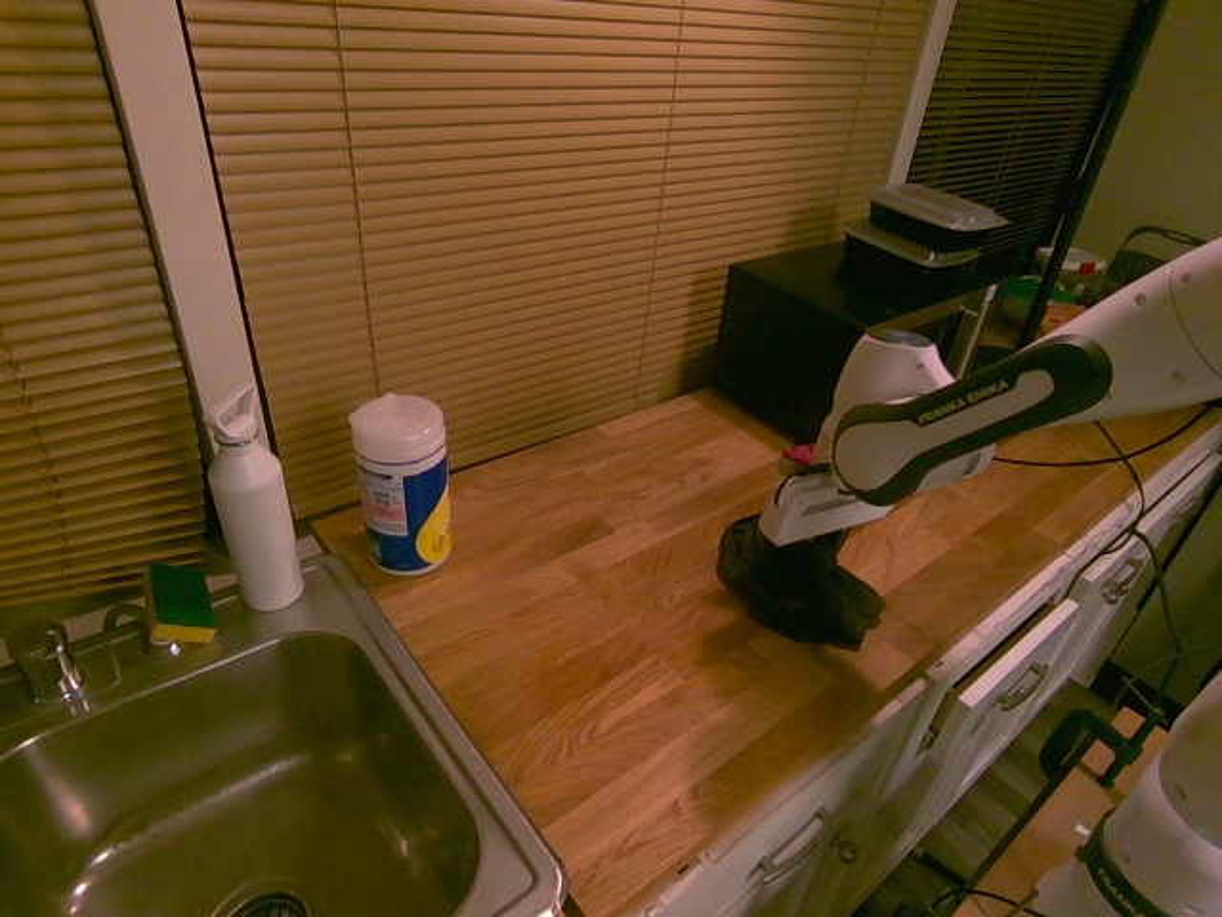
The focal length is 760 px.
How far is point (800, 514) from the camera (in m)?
0.87
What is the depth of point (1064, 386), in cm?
58.4
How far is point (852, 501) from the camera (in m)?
0.91
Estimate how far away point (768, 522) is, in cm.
88.2
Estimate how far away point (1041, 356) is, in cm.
59.4
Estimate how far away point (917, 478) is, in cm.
69.0
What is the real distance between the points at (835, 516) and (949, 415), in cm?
27.4
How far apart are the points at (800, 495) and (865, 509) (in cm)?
12.9
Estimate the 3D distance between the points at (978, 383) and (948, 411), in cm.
3.4
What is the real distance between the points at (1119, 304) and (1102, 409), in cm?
8.0
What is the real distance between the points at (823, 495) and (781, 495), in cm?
5.2
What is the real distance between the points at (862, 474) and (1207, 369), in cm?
26.8
